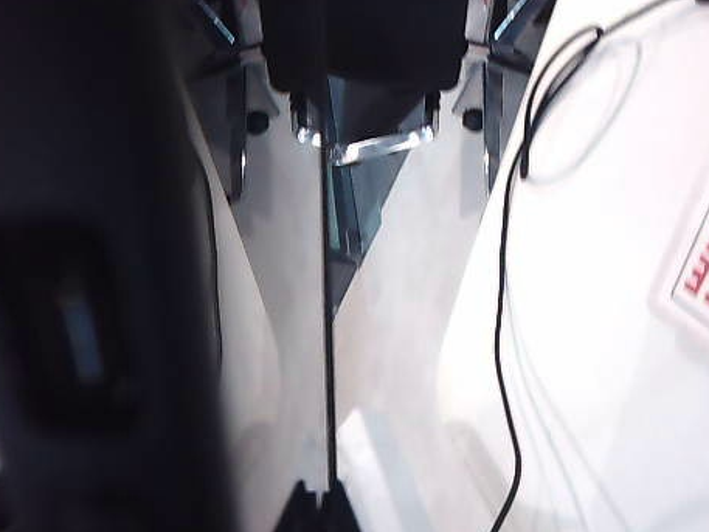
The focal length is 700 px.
### Compute the depth of the surface at (433,228) in camera coordinates. I need it in m.
2.22

### Estimate how far from the lens the surface at (698,65) is. I need it in m.
0.33

### Ranking the surface at (446,200) and the surface at (698,92) by distance from the camera, which comes out farther?
surface at (446,200)

### The surface at (489,186) or the surface at (453,321), farther from camera?
surface at (489,186)

### What distance separates the surface at (466,165) from the camera? I need it in m.
2.04

